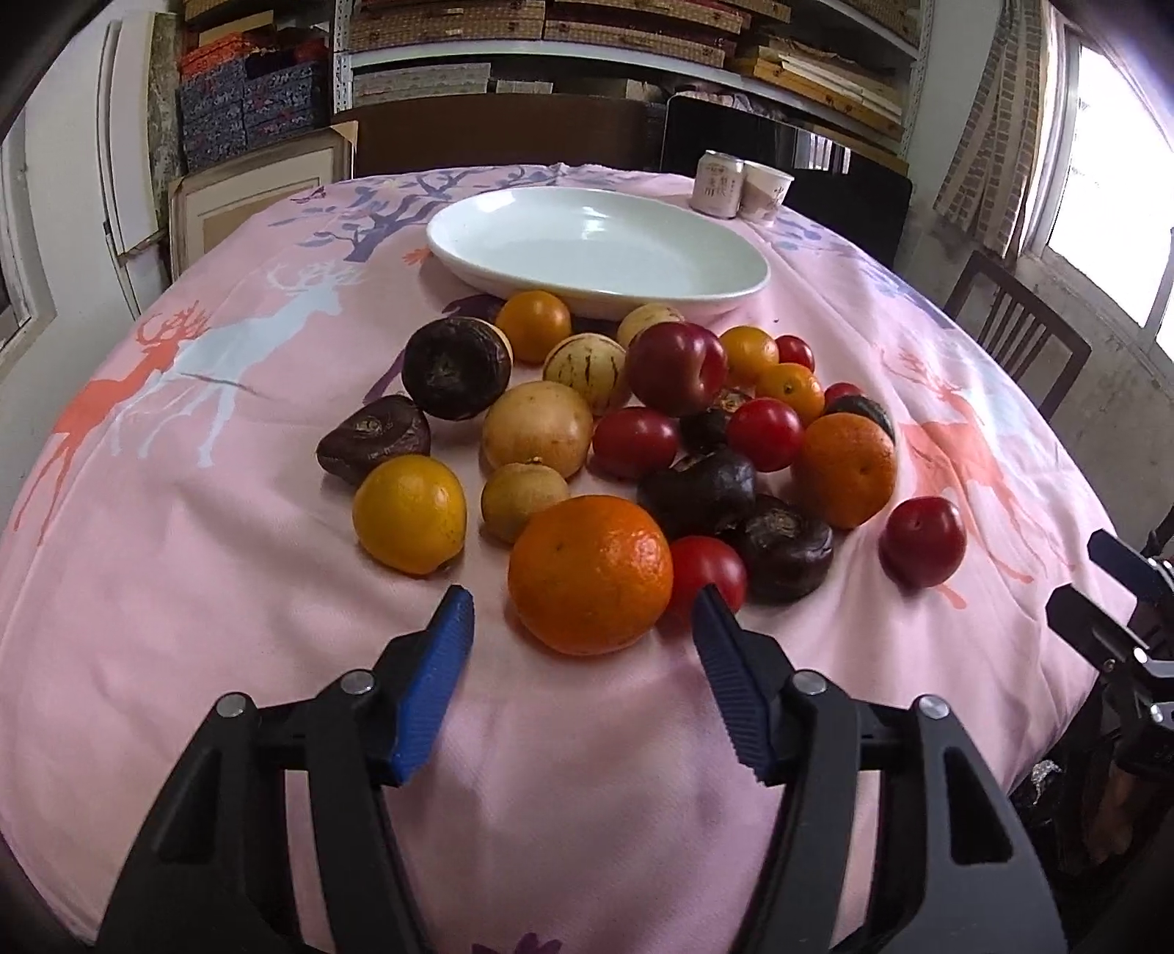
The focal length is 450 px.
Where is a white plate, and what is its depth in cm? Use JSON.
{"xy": [609, 253], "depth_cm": 33.2}
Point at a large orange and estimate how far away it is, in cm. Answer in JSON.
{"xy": [588, 561], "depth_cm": 10.9}
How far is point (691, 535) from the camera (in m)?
0.142
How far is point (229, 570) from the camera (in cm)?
12.3
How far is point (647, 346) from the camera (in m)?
0.166
